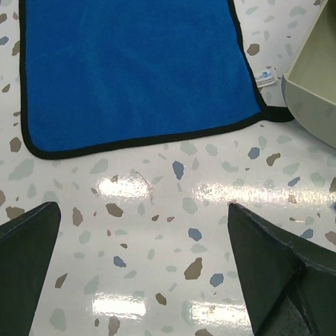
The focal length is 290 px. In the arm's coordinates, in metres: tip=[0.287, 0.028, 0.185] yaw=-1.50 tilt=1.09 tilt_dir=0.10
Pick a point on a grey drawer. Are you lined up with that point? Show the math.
Grey drawer: at (332, 132)
Where the gripper would land if lowered straight down: (159, 222)
Gap right in the picture ≈ 0.175 m
Gap up in the picture ≈ 0.085 m
Picture right, in the arm's axes = (cos(yaw), sin(yaw)) = (cos(-1.50), sin(-1.50)) = (0.071, -0.997)
Picture up, in the arm's axes = (-sin(yaw), cos(yaw)) = (0.997, 0.071)
Move = gap right · picture right + gap up · picture up = 0.175 · (0.071, -0.997) + 0.085 · (0.997, 0.071) = (0.097, -0.168) m
New position = tip + move = (0.287, 0.028) + (0.097, -0.168) = (0.384, -0.140) m
Length of the move = √(0.097² + (-0.168)²) = 0.194 m
Lined up (within 0.02 m)? 0.194 ≥ 0.02, so no
